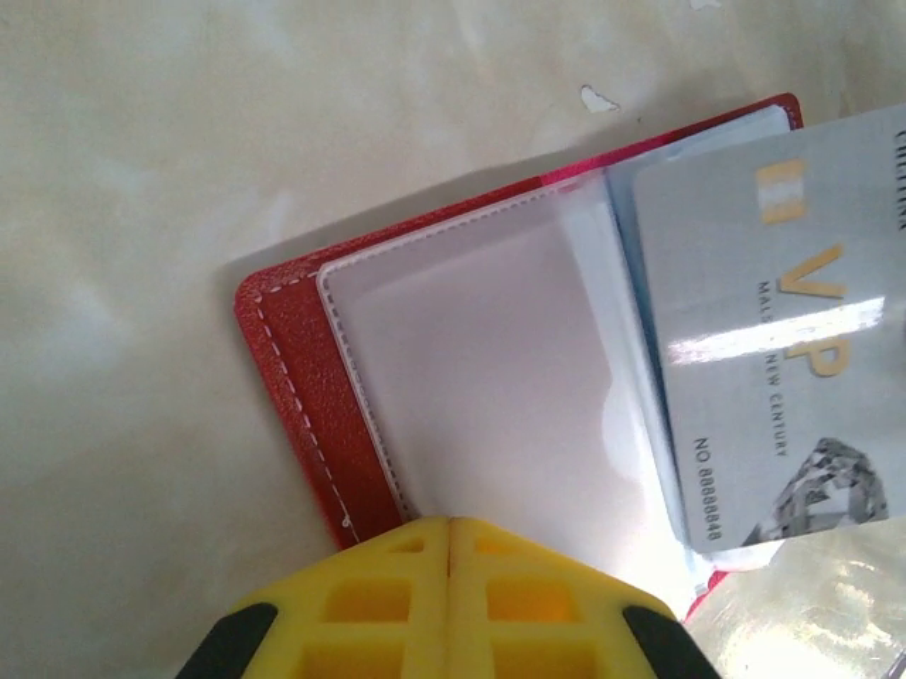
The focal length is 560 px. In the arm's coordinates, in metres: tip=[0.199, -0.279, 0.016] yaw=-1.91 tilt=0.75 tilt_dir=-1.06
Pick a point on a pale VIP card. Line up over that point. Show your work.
Pale VIP card: pixel (775, 236)
Where the gripper would land: (433, 540)
Error right in the picture ~ 0.058 m
Error up in the picture ~ 0.056 m
Picture right, in the arm's axes = (cos(yaw), sin(yaw)) = (cos(-1.91), sin(-1.91)) = (-0.333, -0.943)
Picture up, in the arm's axes = (-sin(yaw), cos(yaw)) = (0.943, -0.333)
Move = error right * picture right + error up * picture up = 0.058 * (-0.333, -0.943) + 0.056 * (0.943, -0.333) = (0.033, -0.073) m
Goal = tip + move = (0.199, -0.279) + (0.033, -0.073) = (0.232, -0.352) m
Distance to move = sqrt(0.033**2 + (-0.073)**2) = 0.080 m
Lined up before the move (within 0.02 m)? 0.080 >= 0.02, so no
